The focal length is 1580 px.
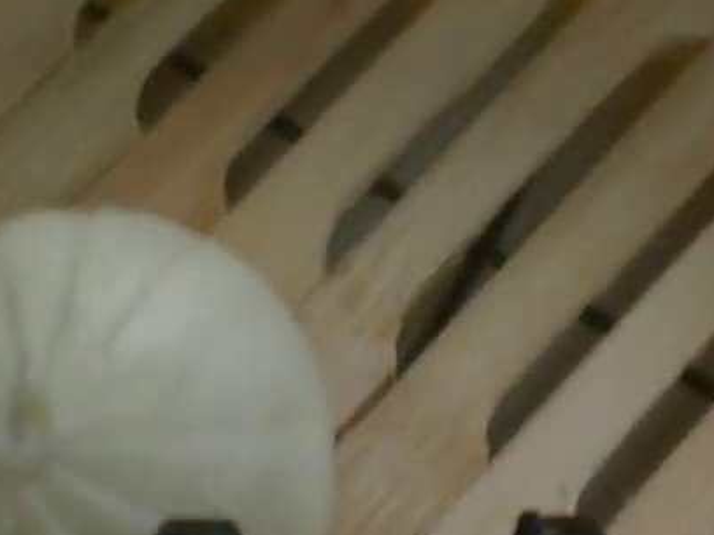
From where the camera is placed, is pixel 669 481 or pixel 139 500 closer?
pixel 139 500

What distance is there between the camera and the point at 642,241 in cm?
19.2

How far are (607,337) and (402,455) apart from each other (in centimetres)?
2.8

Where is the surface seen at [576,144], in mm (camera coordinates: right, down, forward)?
(28, -16, 201)

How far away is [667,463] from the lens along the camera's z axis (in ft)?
0.611

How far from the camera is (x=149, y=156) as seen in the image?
7.70 inches

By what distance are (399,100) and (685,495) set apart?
58 mm

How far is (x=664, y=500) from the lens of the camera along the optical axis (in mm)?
185

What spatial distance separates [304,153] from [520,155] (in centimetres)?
2.7

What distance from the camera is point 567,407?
0.188 metres

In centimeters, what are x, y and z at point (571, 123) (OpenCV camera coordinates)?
(2.6, -1.8, 19.4)

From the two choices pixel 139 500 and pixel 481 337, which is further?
pixel 481 337

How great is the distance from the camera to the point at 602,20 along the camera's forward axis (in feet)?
0.643

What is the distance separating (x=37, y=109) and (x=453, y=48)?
52 millimetres

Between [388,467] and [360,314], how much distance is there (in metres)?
0.019

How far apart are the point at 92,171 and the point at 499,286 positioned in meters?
0.052

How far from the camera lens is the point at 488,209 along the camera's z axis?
19.5cm

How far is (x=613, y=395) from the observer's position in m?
0.187

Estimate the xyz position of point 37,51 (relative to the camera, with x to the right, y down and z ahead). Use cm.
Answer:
(-4.0, -2.7, 19.7)

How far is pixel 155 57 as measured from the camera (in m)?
0.198
